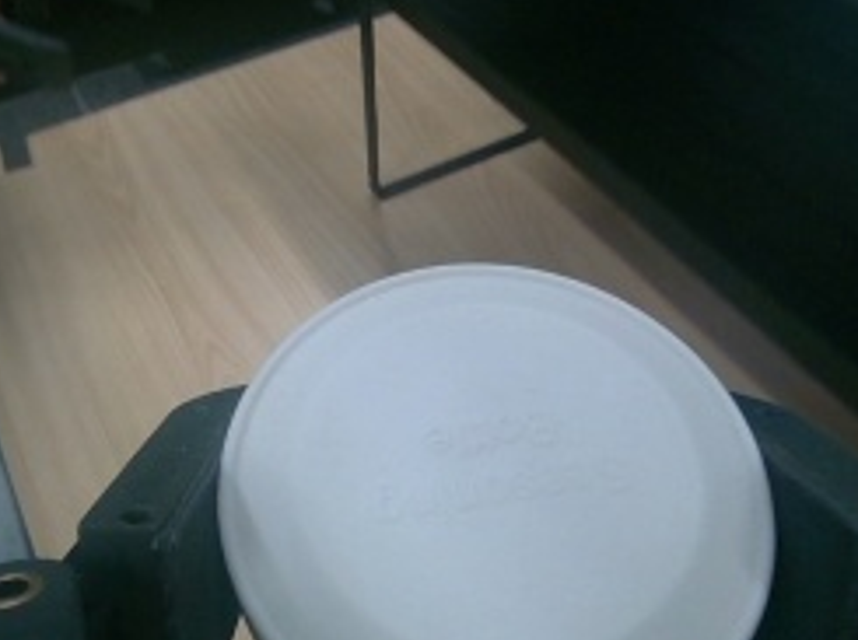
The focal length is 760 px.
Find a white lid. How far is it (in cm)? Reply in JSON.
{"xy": [495, 512], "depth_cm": 8.4}
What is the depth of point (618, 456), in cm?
8.8
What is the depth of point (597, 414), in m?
0.092
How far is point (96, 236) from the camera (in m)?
0.587
